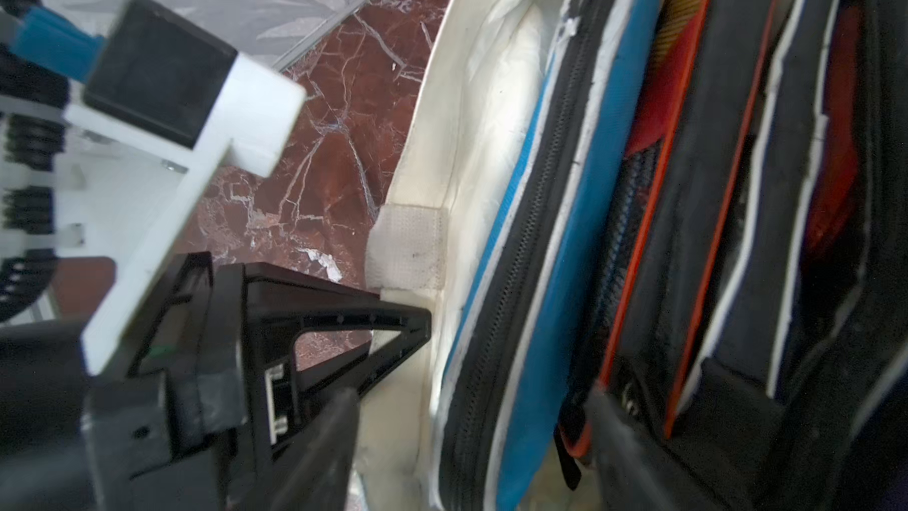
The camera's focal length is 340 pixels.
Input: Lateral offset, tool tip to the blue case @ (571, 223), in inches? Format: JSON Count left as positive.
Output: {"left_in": -1.3}
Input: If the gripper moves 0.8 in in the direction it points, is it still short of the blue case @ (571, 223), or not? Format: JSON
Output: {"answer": true}
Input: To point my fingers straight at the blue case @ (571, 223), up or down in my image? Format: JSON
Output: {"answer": "up"}
